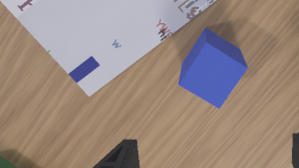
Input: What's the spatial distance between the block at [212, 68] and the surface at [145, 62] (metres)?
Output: The distance from the block at [212, 68] to the surface at [145, 62] is 0.083 meters.
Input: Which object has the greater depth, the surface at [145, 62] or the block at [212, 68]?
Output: Measured from the camera, the farther of the surface at [145, 62] and the block at [212, 68] is the surface at [145, 62].
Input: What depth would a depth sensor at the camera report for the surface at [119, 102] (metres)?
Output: From the lens, the surface at [119, 102] is about 0.343 meters away.
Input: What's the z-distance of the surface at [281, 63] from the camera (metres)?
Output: The estimated depth of the surface at [281, 63] from the camera is 0.308 meters.
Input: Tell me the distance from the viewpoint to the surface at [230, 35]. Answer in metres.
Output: The camera sees the surface at [230, 35] at a depth of 0.306 meters.
